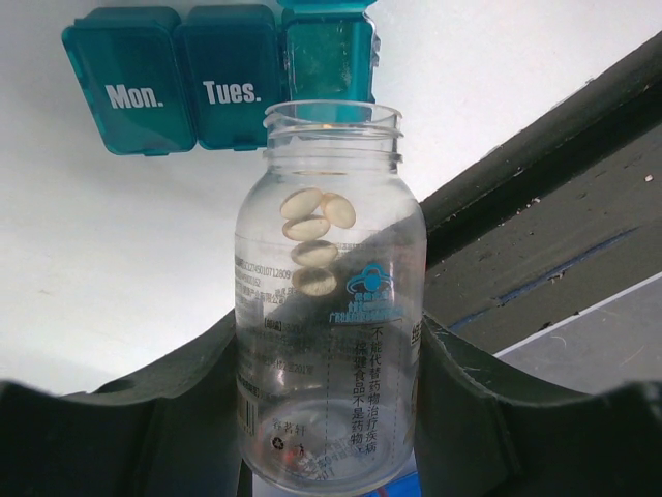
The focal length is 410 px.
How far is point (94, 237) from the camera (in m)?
0.181
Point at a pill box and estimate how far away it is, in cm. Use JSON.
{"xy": [120, 49], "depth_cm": 10.9}
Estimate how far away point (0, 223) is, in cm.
16.8
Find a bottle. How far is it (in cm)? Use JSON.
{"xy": [329, 237], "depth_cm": 8.9}
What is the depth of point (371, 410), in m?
0.096
